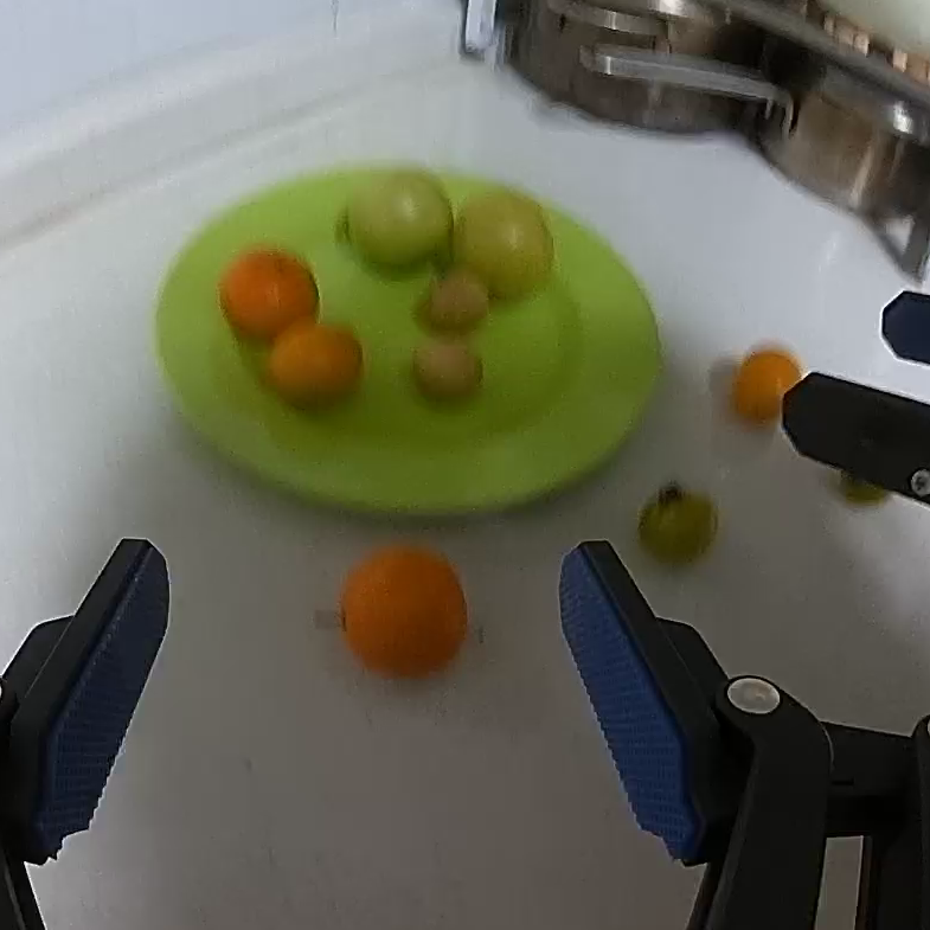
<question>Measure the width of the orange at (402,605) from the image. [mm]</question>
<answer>It measures about 37 mm.</answer>
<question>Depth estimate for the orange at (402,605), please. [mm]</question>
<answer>Maybe 202 mm.</answer>
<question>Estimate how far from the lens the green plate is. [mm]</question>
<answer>About 311 mm.</answer>
